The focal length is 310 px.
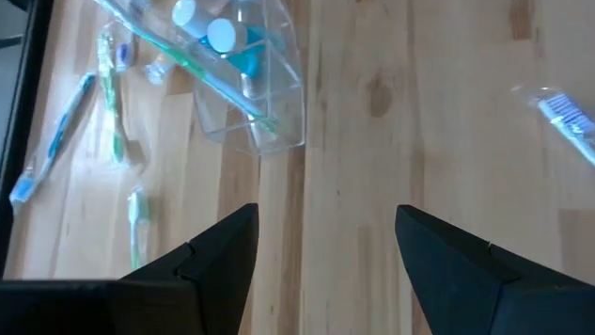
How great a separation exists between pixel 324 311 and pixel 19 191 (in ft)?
1.33

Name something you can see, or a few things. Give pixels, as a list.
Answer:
- green toothbrush [194,68]

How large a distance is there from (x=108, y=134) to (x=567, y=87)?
447 millimetres

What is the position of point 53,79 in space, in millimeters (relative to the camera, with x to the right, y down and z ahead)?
(-339, -122, 419)

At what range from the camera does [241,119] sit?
0.30 meters

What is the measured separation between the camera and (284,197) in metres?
0.28

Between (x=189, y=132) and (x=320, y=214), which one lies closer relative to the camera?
(x=320, y=214)

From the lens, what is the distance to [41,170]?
0.39 meters

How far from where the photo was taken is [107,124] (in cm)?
36.8

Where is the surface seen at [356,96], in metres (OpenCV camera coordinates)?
(0.052, -0.062, 0.268)

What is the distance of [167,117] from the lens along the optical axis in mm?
339

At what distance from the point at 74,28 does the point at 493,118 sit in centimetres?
52.1

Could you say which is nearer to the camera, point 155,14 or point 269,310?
point 269,310

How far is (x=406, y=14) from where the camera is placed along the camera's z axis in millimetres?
265

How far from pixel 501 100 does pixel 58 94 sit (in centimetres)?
51.4

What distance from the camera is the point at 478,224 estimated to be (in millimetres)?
218

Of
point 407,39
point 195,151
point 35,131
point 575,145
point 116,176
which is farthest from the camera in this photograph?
point 35,131

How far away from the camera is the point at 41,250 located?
372 millimetres
